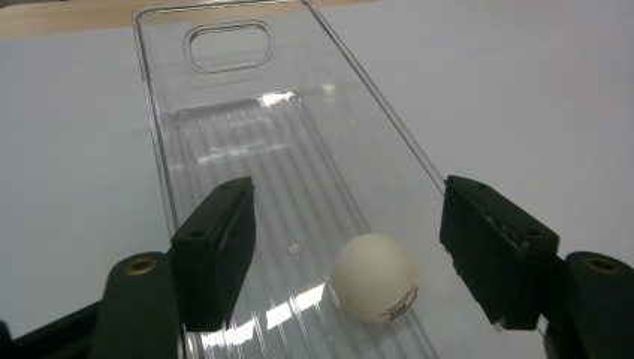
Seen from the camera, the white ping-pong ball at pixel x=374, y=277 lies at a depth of 14 cm.
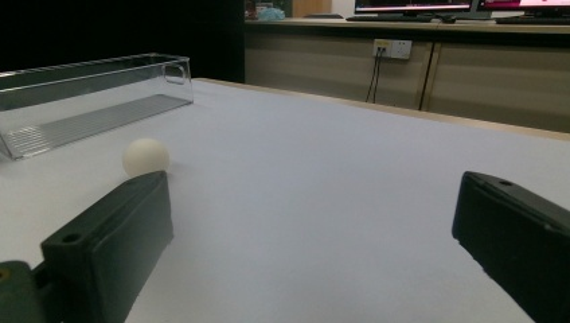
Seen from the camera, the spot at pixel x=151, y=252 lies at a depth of 8 cm.
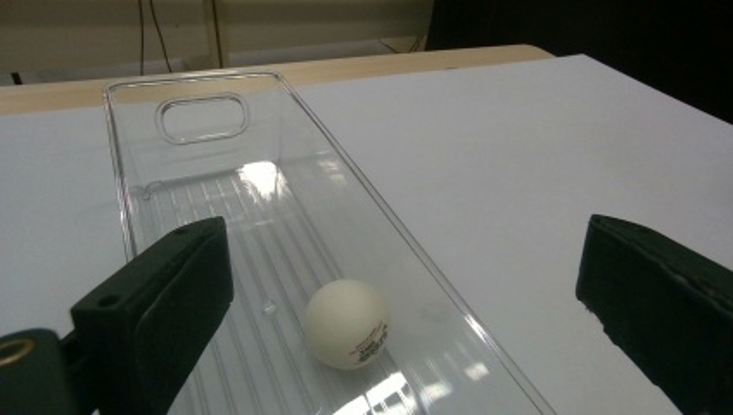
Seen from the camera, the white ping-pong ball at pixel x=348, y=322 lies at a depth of 16 cm.
